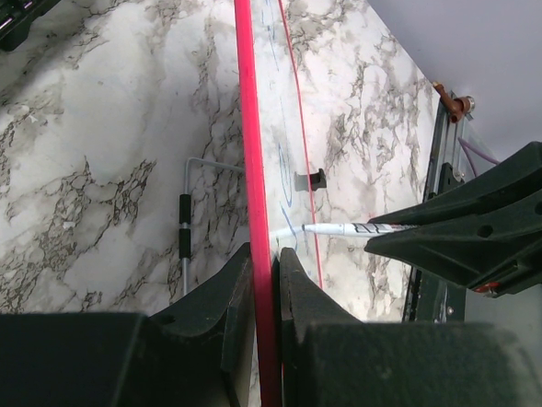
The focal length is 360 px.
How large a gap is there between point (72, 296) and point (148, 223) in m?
0.081

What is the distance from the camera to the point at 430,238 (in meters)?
0.237

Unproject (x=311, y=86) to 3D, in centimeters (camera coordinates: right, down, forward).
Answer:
(5.7, -16.3, 50.4)

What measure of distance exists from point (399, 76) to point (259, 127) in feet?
2.082

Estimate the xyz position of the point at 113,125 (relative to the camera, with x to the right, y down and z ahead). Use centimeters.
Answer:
(-13.7, -6.8, 31.7)

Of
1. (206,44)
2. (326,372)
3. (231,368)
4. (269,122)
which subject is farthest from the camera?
(206,44)

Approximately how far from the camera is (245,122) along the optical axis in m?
0.134

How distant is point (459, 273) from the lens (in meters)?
0.252

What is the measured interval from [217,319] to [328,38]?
572mm

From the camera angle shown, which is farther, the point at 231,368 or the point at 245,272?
the point at 245,272

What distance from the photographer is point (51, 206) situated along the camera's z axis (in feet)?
0.890

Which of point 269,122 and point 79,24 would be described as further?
point 79,24

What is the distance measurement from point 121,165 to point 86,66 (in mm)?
92

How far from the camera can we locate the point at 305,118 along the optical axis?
1.567 ft

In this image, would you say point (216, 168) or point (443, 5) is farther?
point (443, 5)

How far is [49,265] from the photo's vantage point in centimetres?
26.0

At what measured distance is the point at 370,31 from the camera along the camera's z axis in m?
0.654

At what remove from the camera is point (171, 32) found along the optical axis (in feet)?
1.256

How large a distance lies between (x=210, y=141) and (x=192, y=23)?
0.141m

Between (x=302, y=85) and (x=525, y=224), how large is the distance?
0.355 meters

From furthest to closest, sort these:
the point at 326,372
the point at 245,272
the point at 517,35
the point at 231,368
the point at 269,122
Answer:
the point at 517,35
the point at 269,122
the point at 245,272
the point at 231,368
the point at 326,372

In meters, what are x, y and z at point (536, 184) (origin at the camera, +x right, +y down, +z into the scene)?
(0.159, -0.011, 0.210)

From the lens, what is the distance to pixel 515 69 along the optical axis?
0.704 metres
